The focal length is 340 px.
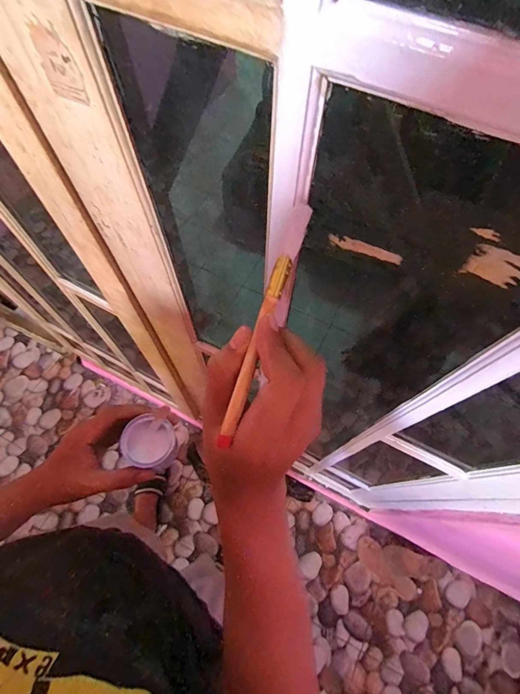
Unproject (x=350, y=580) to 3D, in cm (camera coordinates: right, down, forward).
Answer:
(32.5, 83.8, 122.1)

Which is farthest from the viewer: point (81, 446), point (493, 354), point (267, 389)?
point (81, 446)

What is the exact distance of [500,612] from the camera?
1.18m

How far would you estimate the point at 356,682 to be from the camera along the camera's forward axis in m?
1.10

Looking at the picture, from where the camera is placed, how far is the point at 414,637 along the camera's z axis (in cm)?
115.1

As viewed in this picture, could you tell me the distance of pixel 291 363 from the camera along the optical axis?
0.639ft

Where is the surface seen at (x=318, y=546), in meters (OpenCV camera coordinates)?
(0.215, 0.736, 1.256)

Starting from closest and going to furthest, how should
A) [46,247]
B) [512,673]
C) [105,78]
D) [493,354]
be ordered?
[105,78] < [493,354] < [512,673] < [46,247]

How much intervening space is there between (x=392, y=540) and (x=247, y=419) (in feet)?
4.39

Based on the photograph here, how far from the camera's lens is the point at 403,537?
123.6cm

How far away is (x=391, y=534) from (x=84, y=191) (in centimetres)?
140.8

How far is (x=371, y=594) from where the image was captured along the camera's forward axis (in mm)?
1205

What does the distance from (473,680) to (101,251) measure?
65.24 inches

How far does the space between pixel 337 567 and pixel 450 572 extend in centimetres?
41.2

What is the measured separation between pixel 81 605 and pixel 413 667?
1.26m

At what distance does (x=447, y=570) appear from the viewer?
1.23 m

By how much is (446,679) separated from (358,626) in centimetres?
30.5

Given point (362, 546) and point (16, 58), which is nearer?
point (16, 58)

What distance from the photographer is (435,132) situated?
0.48 meters

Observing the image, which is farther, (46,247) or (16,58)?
(46,247)

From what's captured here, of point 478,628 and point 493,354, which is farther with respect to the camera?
point 478,628

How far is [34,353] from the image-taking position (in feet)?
5.34

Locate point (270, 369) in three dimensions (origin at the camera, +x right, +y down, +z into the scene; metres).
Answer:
(0.006, 0.013, 0.196)
